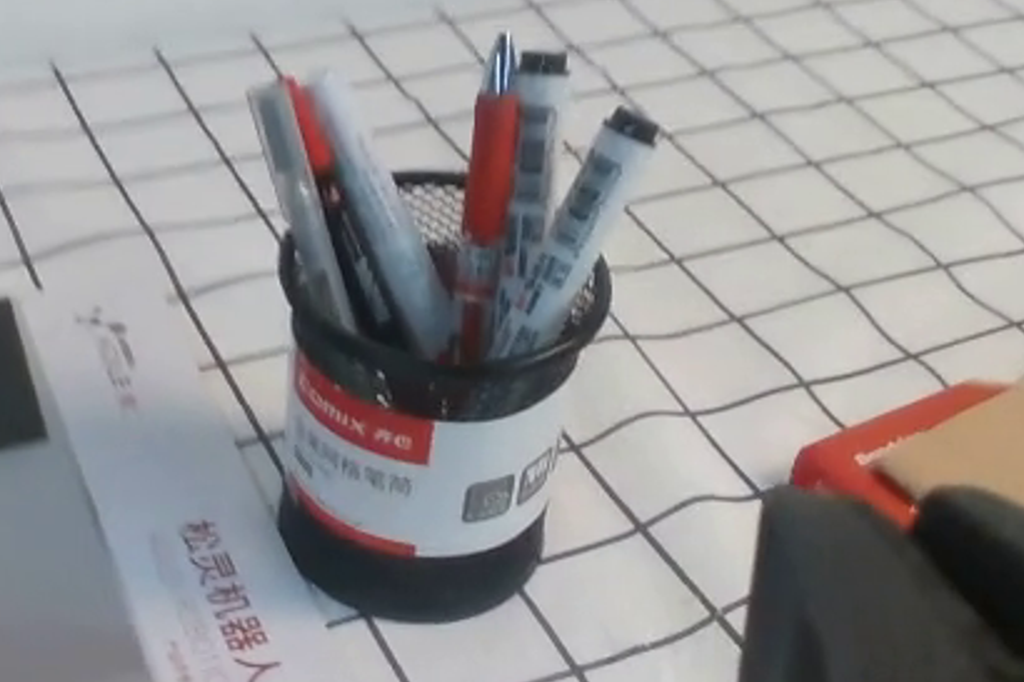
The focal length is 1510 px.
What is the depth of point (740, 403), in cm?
53.1
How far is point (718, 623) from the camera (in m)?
0.450
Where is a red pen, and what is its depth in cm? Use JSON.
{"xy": [495, 141], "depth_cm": 36.6}
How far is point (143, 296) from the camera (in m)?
0.565
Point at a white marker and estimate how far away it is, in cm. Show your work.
Location: (573, 246)
Edge pixels: (519, 353), (638, 114)
Size in the image = √((638 - 519)² + (353 - 114)²) = 267 px
True size ≈ 6.9 cm
Depth = focal length × true size / size in the image = 1510 × 6.9 / 267 = 39.0 cm
